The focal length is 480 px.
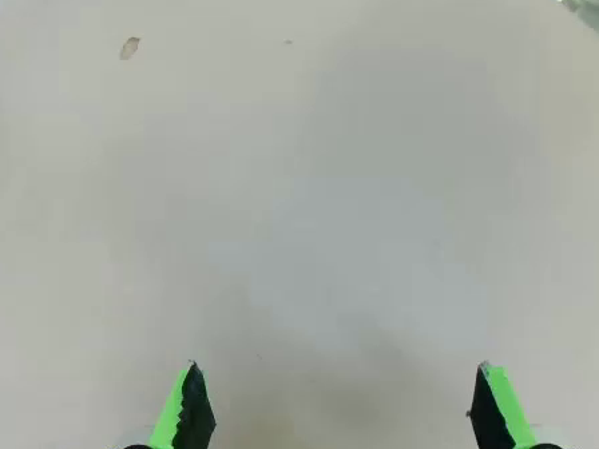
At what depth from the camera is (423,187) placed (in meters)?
0.268

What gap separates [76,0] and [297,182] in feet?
0.643

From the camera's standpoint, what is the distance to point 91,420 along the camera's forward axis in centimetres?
23.2

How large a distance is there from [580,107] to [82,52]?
33.0 cm

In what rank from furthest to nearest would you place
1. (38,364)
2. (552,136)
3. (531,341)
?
(552,136), (531,341), (38,364)

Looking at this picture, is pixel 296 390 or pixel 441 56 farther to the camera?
pixel 441 56

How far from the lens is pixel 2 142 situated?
0.257 meters

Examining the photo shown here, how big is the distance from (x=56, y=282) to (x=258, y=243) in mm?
115

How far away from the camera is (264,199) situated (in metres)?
0.261

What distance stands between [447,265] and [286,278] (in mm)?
89

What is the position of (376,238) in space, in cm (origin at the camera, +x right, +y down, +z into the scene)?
(4.2, 0.8, 26.1)

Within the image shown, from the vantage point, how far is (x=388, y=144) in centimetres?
27.2

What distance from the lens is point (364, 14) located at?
28.8 centimetres

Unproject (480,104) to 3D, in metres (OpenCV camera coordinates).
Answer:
(0.112, -0.075, 0.282)

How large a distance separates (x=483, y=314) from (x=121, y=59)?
0.261 m

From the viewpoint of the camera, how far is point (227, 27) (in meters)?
0.280

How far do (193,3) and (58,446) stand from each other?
27.5 centimetres

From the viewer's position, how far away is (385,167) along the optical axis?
26.9 cm

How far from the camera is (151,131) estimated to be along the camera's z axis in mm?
264

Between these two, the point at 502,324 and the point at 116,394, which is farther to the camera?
the point at 502,324

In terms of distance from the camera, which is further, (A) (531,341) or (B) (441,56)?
(B) (441,56)

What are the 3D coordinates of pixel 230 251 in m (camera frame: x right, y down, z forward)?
(-0.036, 0.014, 0.254)

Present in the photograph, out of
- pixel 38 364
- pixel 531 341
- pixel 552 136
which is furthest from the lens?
pixel 552 136
